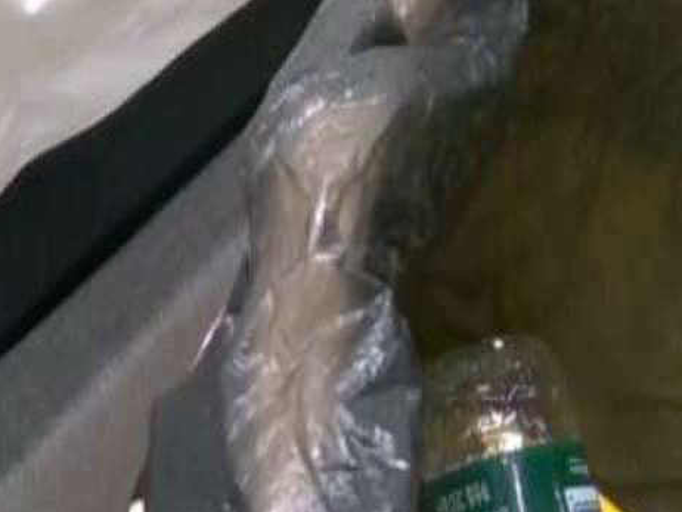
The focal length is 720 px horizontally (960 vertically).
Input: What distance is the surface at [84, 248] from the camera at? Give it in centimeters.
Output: 32.3 cm
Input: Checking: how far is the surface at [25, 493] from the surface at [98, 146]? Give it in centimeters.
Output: 11.5 cm
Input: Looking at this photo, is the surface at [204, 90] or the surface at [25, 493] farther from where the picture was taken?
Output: The surface at [204, 90]
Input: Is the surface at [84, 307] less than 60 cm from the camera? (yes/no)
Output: Yes
